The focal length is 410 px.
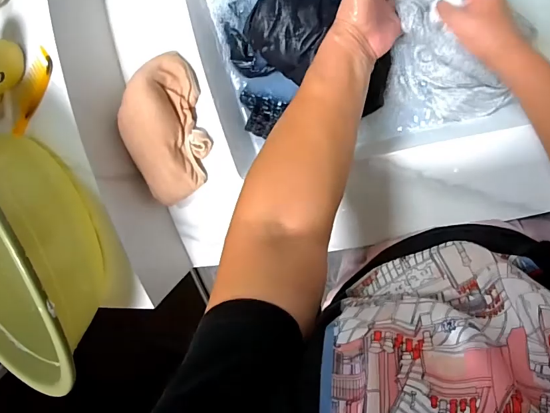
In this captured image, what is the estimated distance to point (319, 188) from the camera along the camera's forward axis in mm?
348

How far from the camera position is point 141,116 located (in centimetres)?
52.0

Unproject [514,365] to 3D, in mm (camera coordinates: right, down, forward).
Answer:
(136, 99, 200)

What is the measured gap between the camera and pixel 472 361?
211mm

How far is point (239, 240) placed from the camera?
336 millimetres

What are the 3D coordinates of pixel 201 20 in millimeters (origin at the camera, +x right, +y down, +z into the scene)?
(-111, -250, 520)

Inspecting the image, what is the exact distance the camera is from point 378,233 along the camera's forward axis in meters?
0.516

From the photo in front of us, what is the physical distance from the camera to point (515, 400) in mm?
169

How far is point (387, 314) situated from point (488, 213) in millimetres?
267

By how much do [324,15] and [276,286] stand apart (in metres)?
0.349

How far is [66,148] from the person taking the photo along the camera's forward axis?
1.679 feet

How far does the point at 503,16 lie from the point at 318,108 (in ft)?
0.668

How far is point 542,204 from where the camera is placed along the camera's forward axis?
1.436 feet

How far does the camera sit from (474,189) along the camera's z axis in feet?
1.500

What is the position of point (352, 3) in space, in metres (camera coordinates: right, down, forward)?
(0.075, -0.212, 0.387)

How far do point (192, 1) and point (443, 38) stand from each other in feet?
1.104

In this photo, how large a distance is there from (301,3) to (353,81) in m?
0.157
